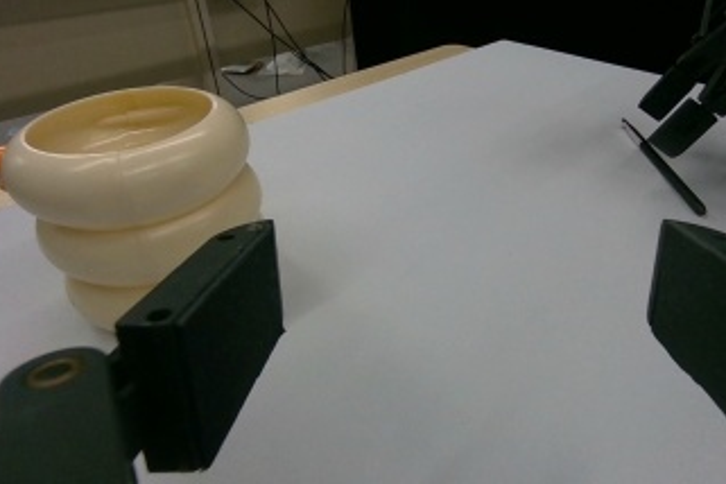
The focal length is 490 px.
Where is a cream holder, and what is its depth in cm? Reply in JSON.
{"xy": [130, 173], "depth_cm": 19.8}
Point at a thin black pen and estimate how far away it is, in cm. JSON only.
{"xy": [679, 184], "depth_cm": 35.7}
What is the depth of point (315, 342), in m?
0.24
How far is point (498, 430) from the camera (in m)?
0.20
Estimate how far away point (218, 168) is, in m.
0.22
